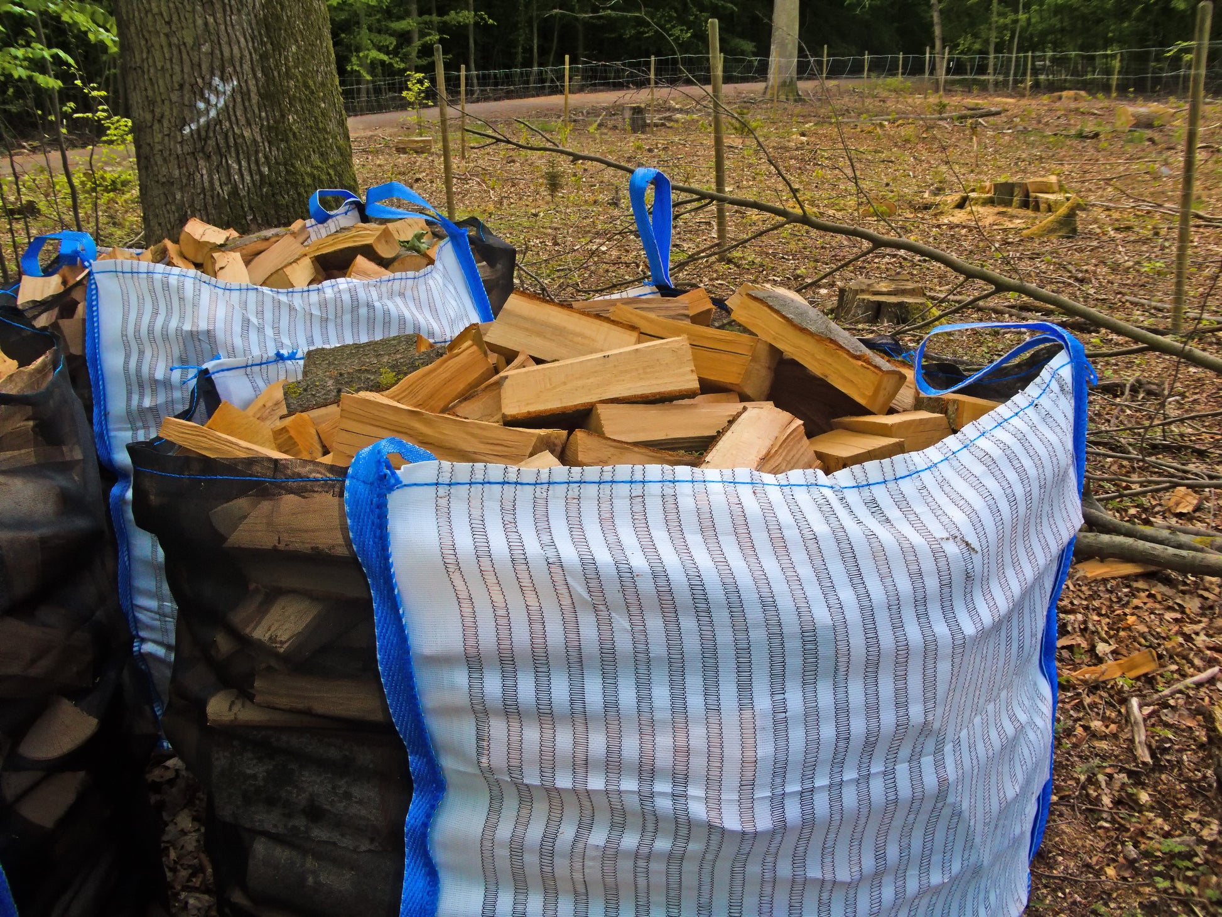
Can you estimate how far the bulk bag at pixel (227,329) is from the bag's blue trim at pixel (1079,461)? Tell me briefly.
Just about 1.57m.
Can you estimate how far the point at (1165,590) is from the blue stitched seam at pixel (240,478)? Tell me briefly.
Just about 2.08m.
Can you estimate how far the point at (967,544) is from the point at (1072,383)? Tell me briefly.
Just about 0.38m.
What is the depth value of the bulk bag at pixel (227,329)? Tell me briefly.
Maybe 2.40m.
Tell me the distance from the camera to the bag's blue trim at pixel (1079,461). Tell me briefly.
About 1.79m.
